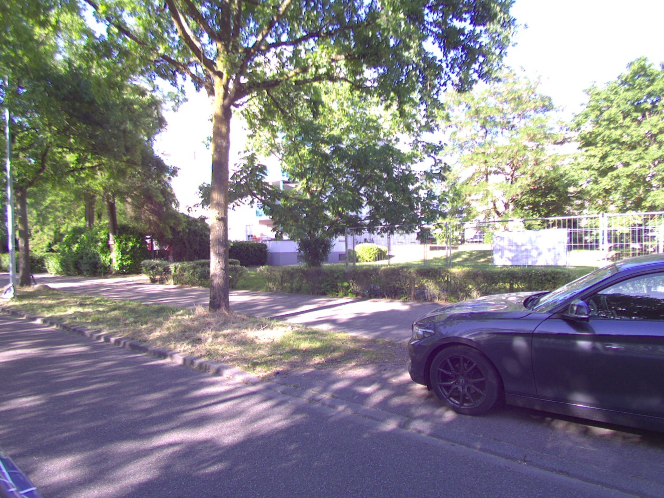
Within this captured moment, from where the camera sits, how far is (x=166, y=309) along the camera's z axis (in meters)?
10.3

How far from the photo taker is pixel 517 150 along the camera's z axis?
2270cm

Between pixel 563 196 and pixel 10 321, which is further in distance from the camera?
pixel 563 196

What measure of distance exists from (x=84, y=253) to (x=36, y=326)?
1785 centimetres

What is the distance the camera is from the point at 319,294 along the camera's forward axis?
13.0 m

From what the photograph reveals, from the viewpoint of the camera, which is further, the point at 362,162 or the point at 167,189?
the point at 167,189

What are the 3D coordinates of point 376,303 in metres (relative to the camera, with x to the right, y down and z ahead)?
(1.14, 1.34, 10.60)

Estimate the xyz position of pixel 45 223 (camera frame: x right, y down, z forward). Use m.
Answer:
(-26.18, -2.26, 37.53)

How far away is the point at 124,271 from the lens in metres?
23.1

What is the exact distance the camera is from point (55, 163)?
15.3 meters

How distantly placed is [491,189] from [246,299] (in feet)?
56.4

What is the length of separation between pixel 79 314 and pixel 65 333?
1.84 meters

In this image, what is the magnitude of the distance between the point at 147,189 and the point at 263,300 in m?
13.1

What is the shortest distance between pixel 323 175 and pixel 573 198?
17.3m

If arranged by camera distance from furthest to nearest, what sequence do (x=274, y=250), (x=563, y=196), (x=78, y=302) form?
(x=274, y=250)
(x=563, y=196)
(x=78, y=302)

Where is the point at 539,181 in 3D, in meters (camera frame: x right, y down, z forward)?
(12.68, -4.01, 25.73)

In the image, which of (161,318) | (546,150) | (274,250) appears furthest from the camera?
(274,250)

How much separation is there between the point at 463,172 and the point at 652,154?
9.84 meters

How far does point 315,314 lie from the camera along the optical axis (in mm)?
9354

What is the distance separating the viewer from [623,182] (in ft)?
72.1

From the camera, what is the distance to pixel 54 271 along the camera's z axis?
27.0 m

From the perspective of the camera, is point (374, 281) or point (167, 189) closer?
point (374, 281)

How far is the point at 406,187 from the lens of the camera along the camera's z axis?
15.0 m
